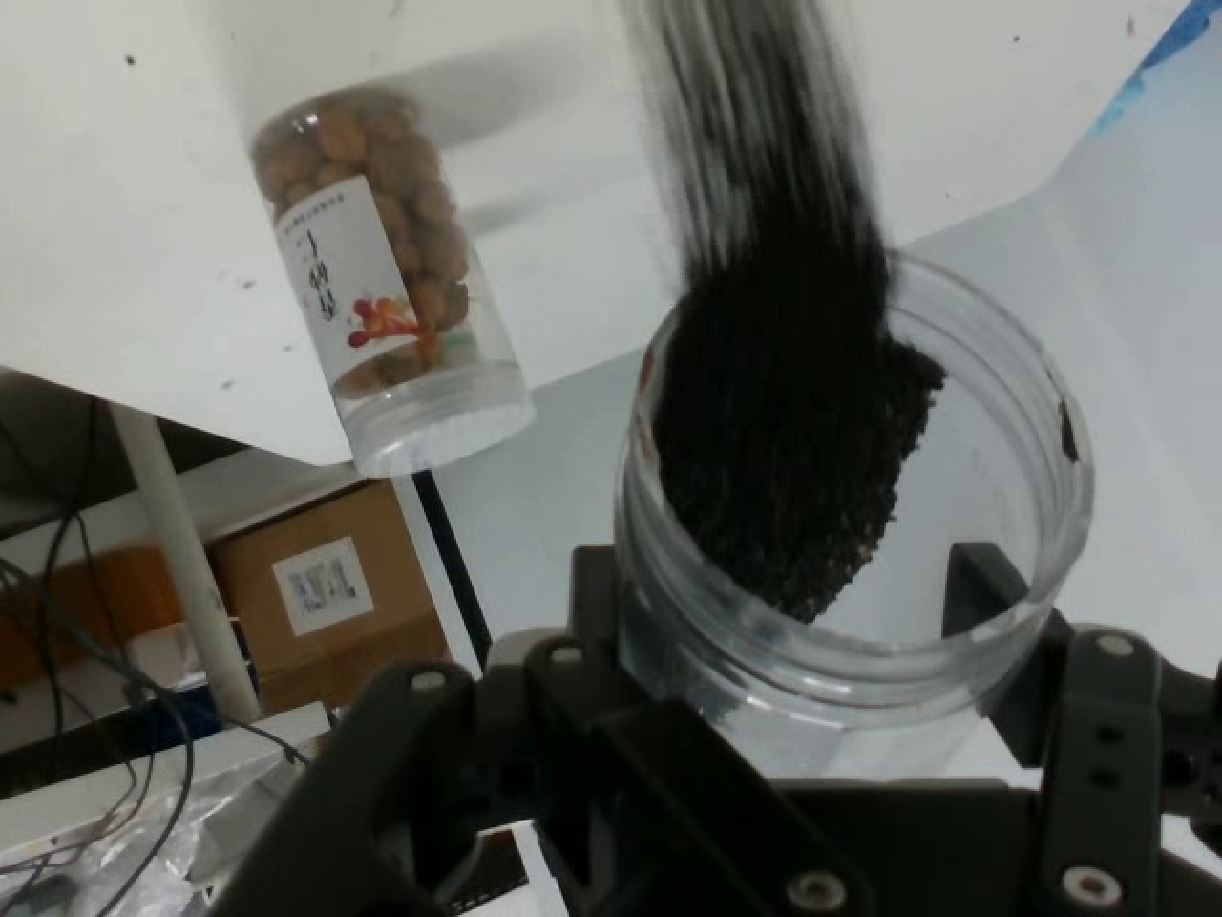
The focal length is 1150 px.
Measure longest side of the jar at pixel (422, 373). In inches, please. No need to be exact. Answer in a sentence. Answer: End to end, the jar at pixel (422, 373) spans about 5 in.
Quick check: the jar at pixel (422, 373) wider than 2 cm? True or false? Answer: True.
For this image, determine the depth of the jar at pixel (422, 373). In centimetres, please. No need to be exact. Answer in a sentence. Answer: The jar at pixel (422, 373) has a depth from the camera of 37 cm.
